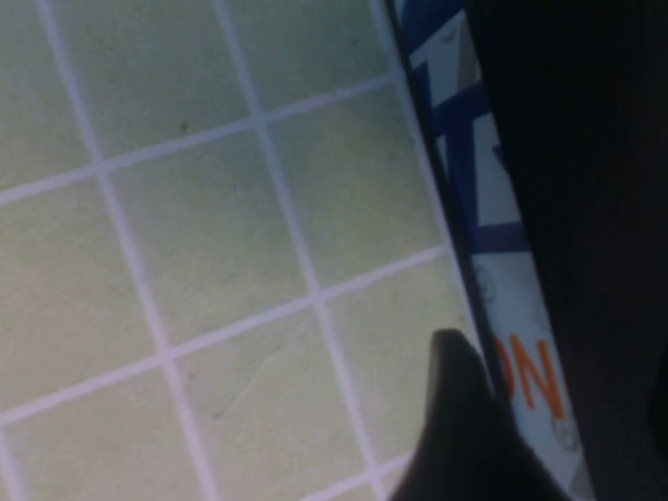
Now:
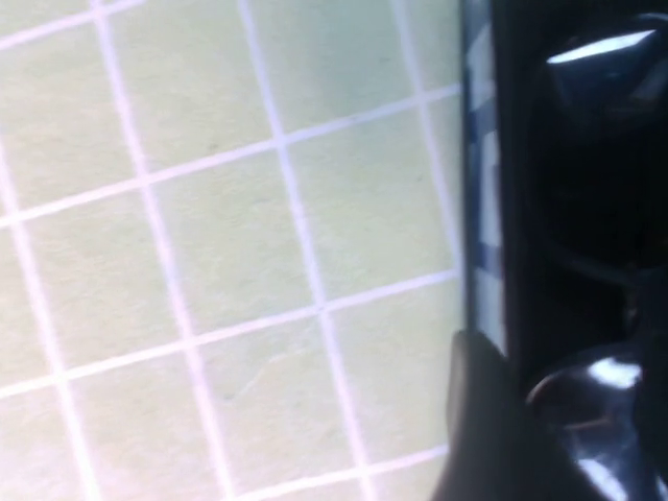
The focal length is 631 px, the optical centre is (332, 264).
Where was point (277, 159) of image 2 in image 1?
[256, 139]
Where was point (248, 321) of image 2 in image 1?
[236, 323]
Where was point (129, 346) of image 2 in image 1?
[90, 369]
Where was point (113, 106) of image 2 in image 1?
[56, 82]
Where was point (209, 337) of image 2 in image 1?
[190, 347]
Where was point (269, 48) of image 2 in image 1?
[240, 20]
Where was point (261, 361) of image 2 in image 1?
[254, 367]
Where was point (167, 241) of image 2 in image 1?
[132, 238]
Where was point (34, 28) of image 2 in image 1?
out of view
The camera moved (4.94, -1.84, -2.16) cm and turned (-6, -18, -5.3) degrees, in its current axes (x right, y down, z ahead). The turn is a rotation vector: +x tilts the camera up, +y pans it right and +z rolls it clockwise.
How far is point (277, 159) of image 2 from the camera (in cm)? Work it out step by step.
In image 1: (256, 139)
Lens distortion: small
With the camera's turn undone = (256, 139) rotated by (6, 18, 5.3) degrees = (472, 68)
Disparity in x = 472 - 277 = 195 px
Pixels from centre = 472 - 332 = 140 px
Depth = (focal length * move right - pixels from centre * move ahead) / disparity = (631 * 4.94 - 140 * (-2.16)) / 195 = (3117.14 - (-302.4)) / 195 = 3419.54 / 195 = 17.5 cm
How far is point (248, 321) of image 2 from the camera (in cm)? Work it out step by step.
In image 1: (236, 323)
Lens distortion: small
With the camera's turn undone = (236, 323) rotated by (6, 18, 5.3) degrees = (434, 256)
Disparity in x = 434 - 248 = 186 px
Pixels from centre = 434 - 332 = 102 px
Depth = (focal length * move right - pixels from centre * move ahead) / disparity = (631 * 4.94 - 102 * (-2.16)) / 186 = (3117.14 - (-220.32)) / 186 = 3337.46 / 186 = 17.9 cm
